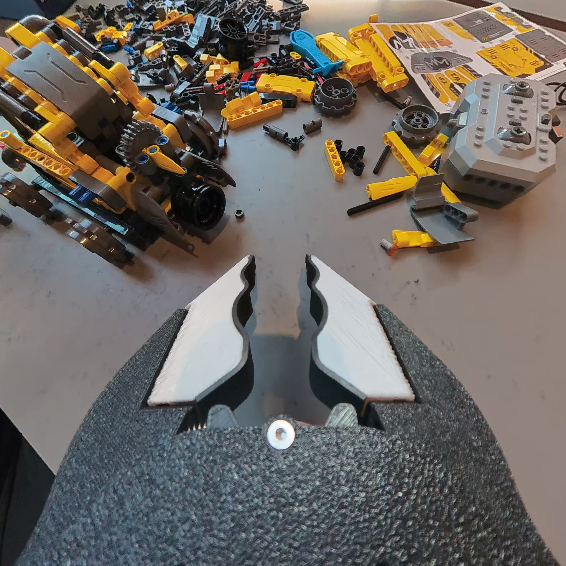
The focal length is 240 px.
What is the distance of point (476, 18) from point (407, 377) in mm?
428

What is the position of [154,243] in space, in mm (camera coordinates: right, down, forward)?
(-100, -31, 185)

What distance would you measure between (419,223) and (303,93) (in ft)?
0.555

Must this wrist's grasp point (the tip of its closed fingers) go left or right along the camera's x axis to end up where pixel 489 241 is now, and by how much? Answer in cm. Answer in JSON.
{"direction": "right", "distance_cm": 15.2}

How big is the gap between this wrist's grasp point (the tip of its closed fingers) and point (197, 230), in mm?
80

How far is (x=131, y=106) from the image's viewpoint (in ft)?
0.487

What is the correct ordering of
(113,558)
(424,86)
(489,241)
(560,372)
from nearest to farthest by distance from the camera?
(113,558), (560,372), (489,241), (424,86)

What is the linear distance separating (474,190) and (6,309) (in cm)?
35.1

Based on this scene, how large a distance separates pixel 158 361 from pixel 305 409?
100 millimetres

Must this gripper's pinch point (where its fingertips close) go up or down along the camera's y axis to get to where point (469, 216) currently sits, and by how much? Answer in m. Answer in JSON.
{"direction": "up", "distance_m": 0.031}

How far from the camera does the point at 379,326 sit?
0.086 metres

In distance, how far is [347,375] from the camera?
69 millimetres

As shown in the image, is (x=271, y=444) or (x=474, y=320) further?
(x=474, y=320)

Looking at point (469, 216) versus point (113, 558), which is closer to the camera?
point (113, 558)

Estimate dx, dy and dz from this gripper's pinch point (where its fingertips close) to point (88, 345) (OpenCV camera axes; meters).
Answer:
(-0.130, 0.056, 0.006)

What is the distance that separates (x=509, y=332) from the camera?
0.496 feet

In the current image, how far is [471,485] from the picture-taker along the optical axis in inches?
1.87

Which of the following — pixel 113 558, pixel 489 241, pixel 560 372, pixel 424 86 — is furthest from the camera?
pixel 424 86

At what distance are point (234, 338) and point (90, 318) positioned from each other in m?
0.146

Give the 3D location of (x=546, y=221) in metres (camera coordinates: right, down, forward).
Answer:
(0.198, -0.046, 0.178)

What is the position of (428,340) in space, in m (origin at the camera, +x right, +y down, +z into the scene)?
(0.093, 0.037, 0.151)

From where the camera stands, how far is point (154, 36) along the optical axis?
0.278 metres

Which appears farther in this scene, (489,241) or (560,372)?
(489,241)

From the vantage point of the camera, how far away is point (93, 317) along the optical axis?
166 mm

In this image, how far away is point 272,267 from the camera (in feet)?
0.572

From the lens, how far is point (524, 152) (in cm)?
15.6

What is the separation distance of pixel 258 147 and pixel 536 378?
0.261 meters
